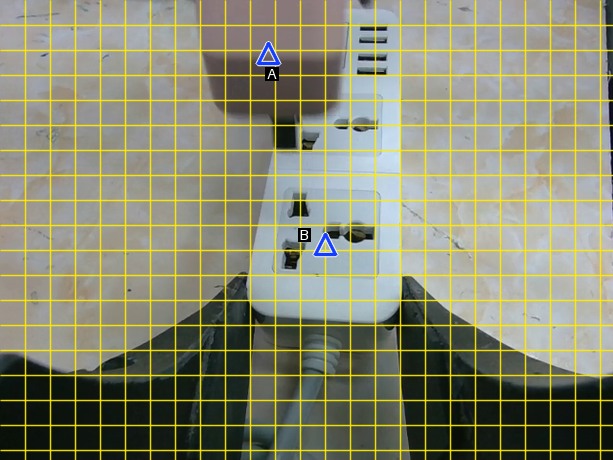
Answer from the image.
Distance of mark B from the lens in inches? 5.2 inches
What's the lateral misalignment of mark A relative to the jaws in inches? left 0.4 inches
